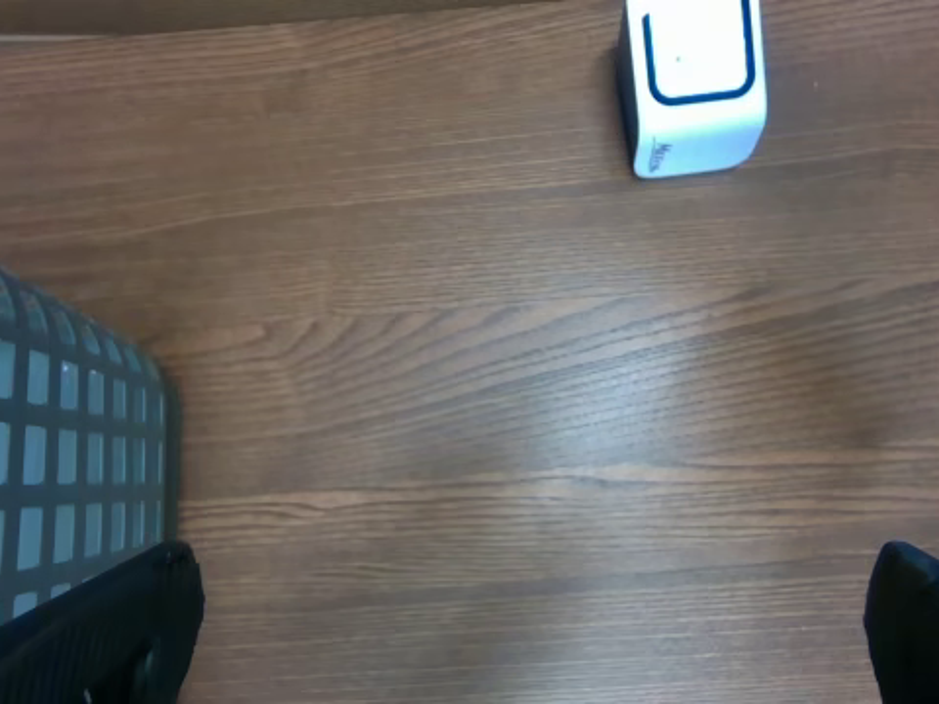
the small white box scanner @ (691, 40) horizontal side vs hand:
Right.
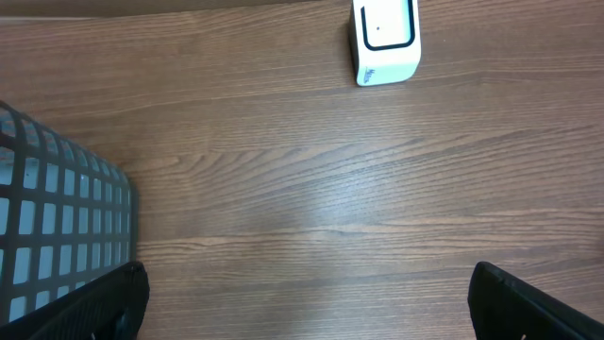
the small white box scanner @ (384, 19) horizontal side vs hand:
Right.
